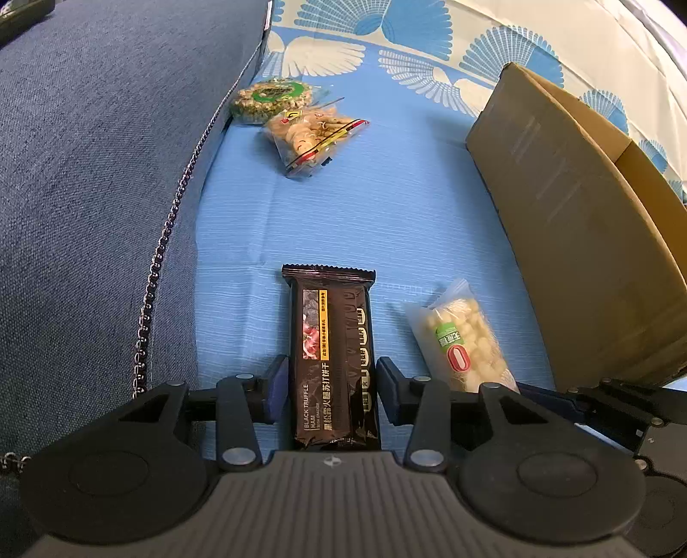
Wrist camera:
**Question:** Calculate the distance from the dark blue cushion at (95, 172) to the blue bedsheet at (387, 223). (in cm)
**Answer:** About 20.3 cm.

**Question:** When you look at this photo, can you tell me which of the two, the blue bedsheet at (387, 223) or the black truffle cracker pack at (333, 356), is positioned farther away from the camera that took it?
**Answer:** The blue bedsheet.

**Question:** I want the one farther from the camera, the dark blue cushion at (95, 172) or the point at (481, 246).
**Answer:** The point at (481, 246).

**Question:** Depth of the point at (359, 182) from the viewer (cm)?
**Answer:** About 26.3 cm.

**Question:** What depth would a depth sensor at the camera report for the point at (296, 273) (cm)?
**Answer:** About 17.2 cm.

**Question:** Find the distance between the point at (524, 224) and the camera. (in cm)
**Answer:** About 24.6 cm.

